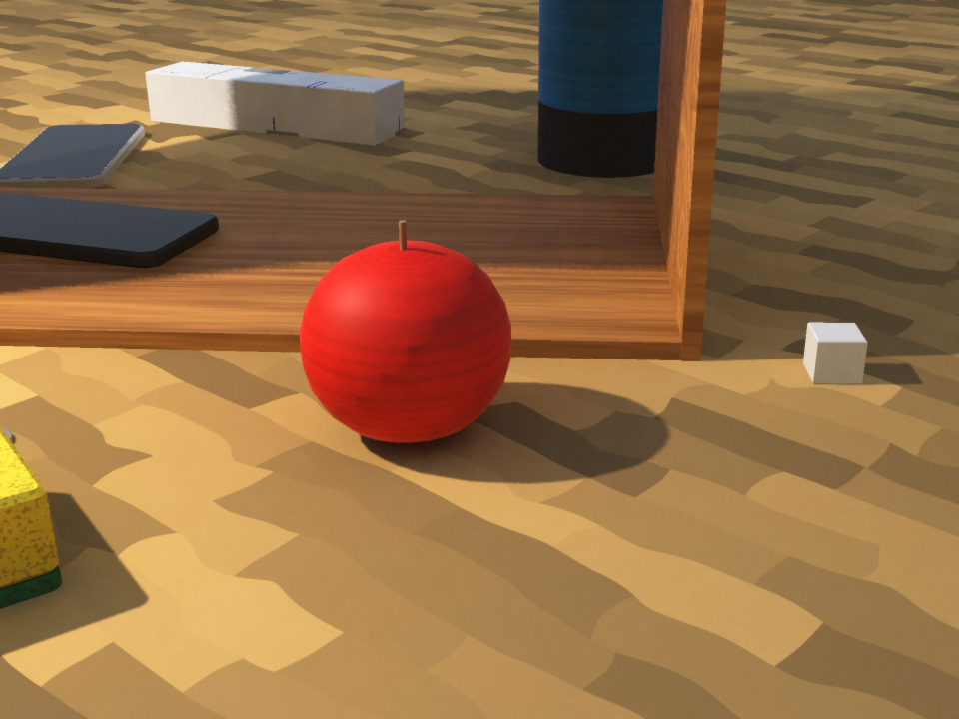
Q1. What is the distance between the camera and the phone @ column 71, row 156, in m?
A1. 0.79 m

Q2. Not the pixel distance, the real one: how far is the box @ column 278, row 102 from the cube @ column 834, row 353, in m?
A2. 0.50 m

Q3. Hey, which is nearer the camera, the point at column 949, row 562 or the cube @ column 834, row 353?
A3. The point at column 949, row 562

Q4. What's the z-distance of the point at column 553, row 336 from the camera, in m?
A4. 0.52 m

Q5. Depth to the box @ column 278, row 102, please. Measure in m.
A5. 0.86 m

